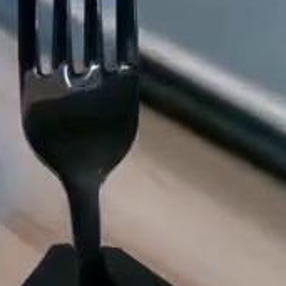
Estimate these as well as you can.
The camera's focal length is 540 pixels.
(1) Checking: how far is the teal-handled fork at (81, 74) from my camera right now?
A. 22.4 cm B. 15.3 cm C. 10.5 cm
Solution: C
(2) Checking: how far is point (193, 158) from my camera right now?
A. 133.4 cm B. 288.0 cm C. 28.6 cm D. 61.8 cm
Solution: C
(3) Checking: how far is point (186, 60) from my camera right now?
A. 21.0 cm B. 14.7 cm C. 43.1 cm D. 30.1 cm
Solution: D
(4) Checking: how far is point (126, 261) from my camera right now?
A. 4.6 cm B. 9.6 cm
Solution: B
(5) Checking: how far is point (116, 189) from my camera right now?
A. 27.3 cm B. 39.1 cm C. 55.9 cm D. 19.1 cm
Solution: A
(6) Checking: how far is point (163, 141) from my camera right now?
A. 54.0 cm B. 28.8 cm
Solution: B
